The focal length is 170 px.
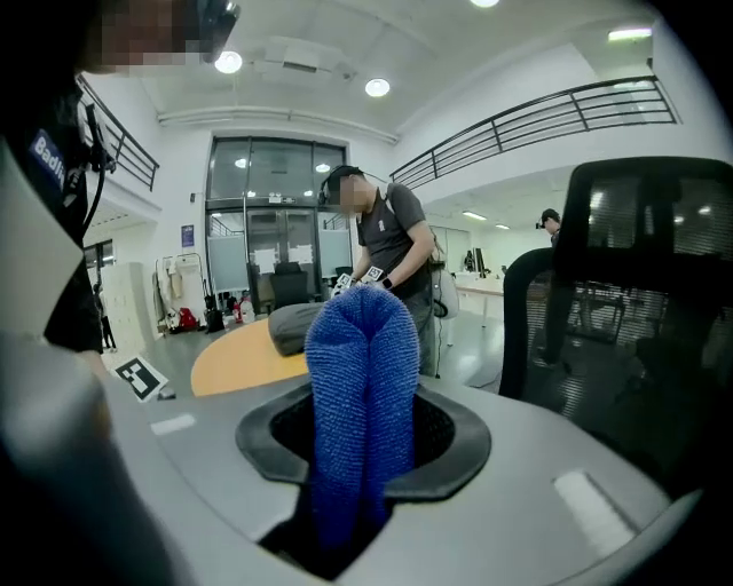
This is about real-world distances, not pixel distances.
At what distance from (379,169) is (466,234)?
339.6 cm

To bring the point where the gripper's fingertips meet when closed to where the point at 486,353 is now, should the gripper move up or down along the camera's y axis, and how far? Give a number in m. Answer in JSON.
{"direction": "down", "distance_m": 0.718}

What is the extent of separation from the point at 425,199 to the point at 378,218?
3.624 m

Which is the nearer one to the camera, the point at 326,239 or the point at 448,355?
the point at 448,355

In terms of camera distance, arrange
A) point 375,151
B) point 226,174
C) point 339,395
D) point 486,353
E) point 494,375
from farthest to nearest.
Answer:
point 375,151 → point 226,174 → point 486,353 → point 494,375 → point 339,395

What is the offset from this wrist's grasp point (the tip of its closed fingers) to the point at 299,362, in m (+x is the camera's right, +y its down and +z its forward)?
(-0.231, 0.219, 0.455)

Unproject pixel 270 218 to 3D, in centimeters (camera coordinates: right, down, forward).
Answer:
(-225.8, -160.2, 363.2)

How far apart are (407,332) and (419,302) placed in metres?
0.829

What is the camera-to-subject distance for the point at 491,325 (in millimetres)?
2358

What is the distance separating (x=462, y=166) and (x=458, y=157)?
0.241 meters

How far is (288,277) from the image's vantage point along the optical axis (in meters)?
2.241

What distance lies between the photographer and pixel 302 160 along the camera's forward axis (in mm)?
3811

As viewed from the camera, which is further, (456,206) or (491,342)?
(456,206)

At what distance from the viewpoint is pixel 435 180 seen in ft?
11.180

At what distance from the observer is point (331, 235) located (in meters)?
4.385

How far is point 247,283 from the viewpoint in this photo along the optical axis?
3487mm

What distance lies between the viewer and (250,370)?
1.607 feet

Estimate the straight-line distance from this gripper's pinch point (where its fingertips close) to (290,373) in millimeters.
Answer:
509

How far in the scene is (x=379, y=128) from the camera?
3.998 metres

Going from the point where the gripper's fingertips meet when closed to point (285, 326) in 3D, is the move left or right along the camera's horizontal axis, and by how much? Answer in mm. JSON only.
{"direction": "left", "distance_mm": 300}

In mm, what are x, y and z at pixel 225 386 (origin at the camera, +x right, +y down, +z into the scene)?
(-429, 306, 393)

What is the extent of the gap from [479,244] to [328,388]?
18.754 feet

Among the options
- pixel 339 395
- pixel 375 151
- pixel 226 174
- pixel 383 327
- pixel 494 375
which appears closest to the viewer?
pixel 339 395

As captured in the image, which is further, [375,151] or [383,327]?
[375,151]

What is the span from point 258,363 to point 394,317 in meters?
0.655

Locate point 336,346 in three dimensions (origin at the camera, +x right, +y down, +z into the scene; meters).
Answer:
(-0.015, 0.031, 0.084)

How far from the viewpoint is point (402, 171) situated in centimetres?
426.8
